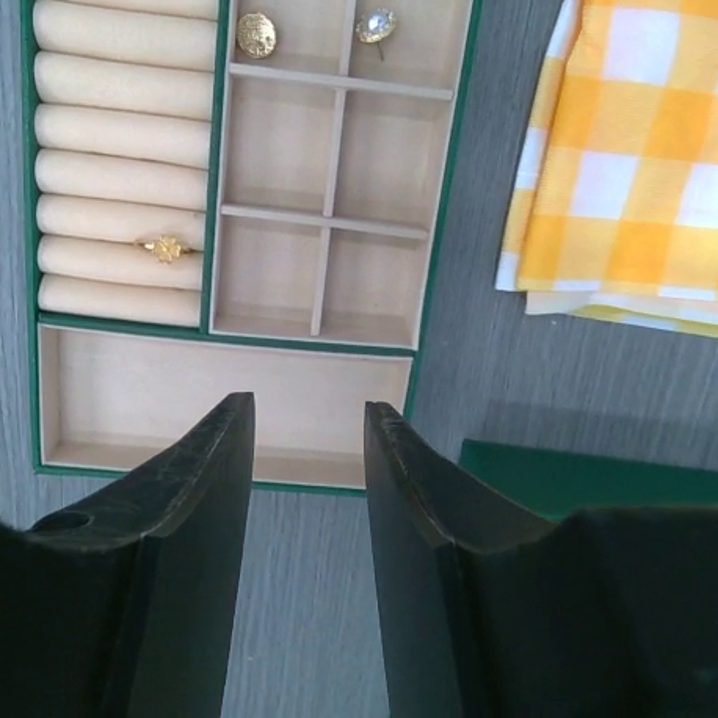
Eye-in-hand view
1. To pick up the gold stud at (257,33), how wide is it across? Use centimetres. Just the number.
1.5
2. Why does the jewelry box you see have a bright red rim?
The rim of the jewelry box is green, not red.
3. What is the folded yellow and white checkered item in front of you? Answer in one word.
Cloth
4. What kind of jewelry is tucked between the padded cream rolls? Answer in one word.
Ring
